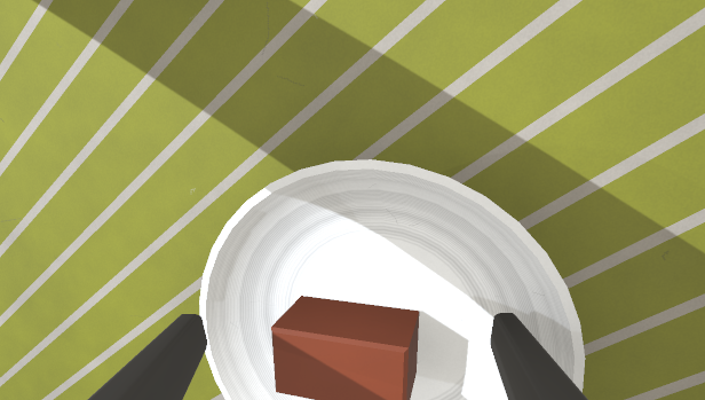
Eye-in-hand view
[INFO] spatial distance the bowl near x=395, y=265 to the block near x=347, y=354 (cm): 4.0
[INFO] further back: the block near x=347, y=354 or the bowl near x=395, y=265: bowl
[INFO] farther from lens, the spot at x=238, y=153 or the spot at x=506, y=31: spot at x=238, y=153
